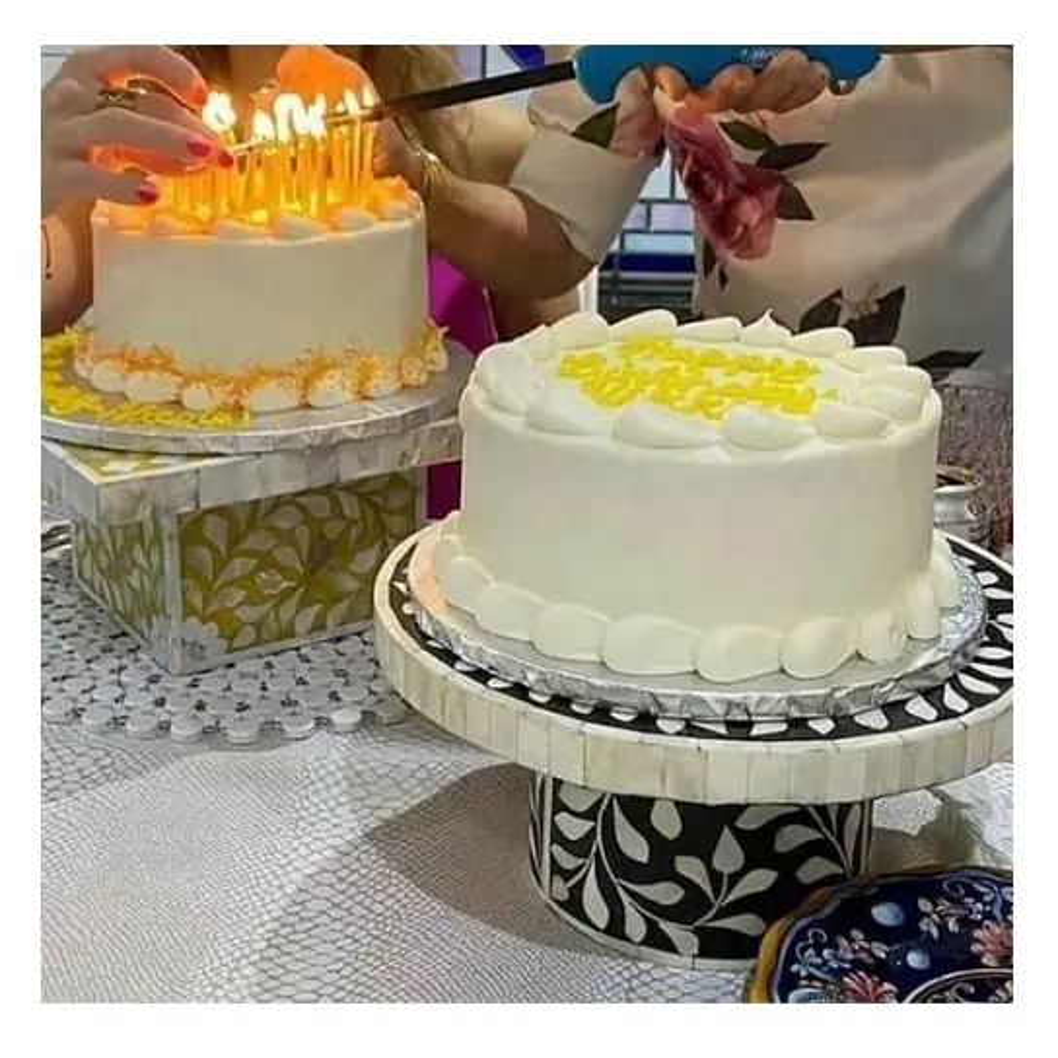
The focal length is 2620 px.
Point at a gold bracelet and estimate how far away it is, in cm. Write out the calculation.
Location: (430, 177)
Opposite edges: (426, 150), (434, 205)
Size in the image = √((434 - 426)² + (205 - 150)²) = 56 px
Actual size ≈ 3.6 cm
Distance = focal length · actual size / size in the image = 2620 · 3.6 / 56 = 168.4 cm
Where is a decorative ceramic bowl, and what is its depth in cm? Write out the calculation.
Location: (895, 942)
Opposite edges: (757, 965), (1012, 924)
Size in the image = √((1012 - 757)² + (965 - 924)²) = 258 px
Actual size ≈ 11.9 cm
Distance = focal length · actual size / size in the image = 2620 · 11.9 / 258 = 120.8 cm
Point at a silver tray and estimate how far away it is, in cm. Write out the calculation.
Location: (697, 689)
Opposite edges: (421, 627), (953, 673)
Size in the image = √((953 - 421)² + (673 - 627)²) = 534 px
Actual size ≈ 24.7 cm
Distance = focal length · actual size / size in the image = 2620 · 24.7 / 534 = 121.2 cm
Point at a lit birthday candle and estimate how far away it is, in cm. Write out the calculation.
Location: (368, 142)
Opposite edges: (366, 197), (368, 84)
Size in the image = √((368 - 366)² + (197 - 84)²) = 113 px
Actual size ≈ 6.9 cm
Distance = focal length · actual size / size in the image = 2620 · 6.9 / 113 = 160.0 cm
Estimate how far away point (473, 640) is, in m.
1.247
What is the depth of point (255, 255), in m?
1.505
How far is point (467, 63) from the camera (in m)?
1.595
